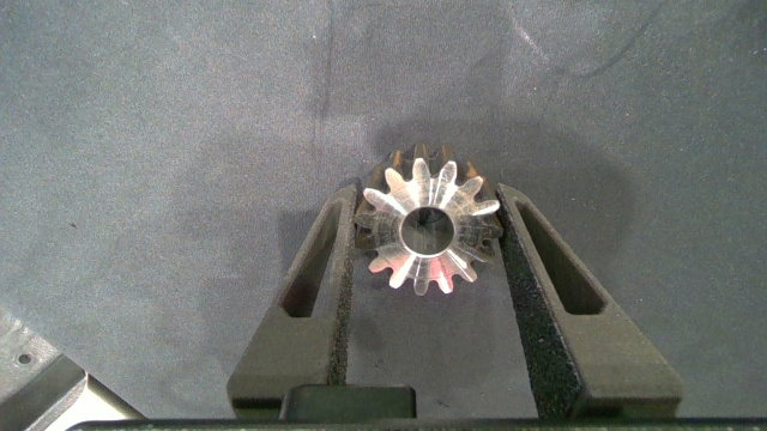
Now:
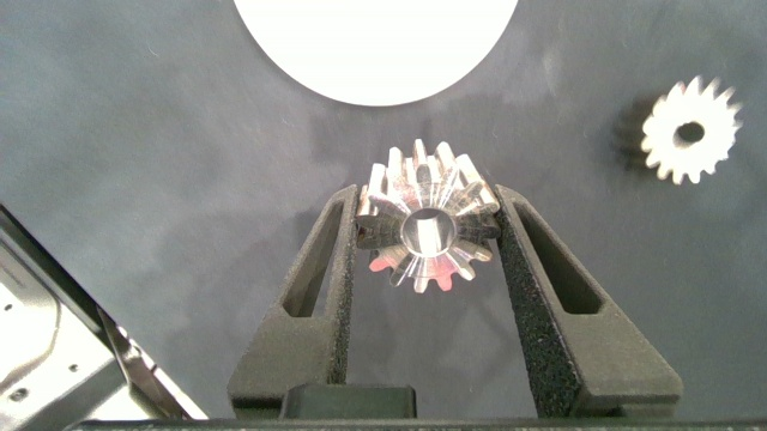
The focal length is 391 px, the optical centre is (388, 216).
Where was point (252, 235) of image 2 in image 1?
[152, 181]
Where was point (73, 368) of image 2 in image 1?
[24, 358]
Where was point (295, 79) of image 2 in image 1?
out of view
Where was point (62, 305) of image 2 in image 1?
out of view
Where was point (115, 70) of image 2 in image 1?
out of view
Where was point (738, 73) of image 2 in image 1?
out of view
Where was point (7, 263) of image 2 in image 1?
out of view
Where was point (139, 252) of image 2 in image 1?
[5, 218]
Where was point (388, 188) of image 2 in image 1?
moved
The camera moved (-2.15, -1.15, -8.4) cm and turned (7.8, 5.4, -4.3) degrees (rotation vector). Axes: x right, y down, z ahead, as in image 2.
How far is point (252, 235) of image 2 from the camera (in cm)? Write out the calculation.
In image 1: (152, 181)
Lens distortion: small
Without the rotation = (152, 181) rotated by (-7.8, -5.4, 4.3) degrees = (102, 214)
Shift in x = 102 - 252 = -150 px
Pixels from centre = 102 - 388 = -286 px
Depth = (focal length × move right - pixels from centre × move ahead) / shift = (391 × (-2.15) - (-286) × (-8.4)) / (-150) = (-840.65 - 2402.4) / (-150) = -3243.05 / (-150) = 21.6 cm
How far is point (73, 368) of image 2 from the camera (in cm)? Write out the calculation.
In image 1: (24, 358)
Lens distortion: small
Without the rotation = (24, 358) rotated by (-7.8, -5.4, 4.3) degrees = (-92, 406)
Shift in x = -92 - 73 = -165 px
Pixels from centre = -92 - 388 = -480 px
Depth = (focal length × move right - pixels from centre × move ahead) / shift = (391 × (-2.15) - (-480) × (-8.4)) / (-165) = (-840.65 - 4032) / (-165) = -4872.65 / (-165) = 29.5 cm
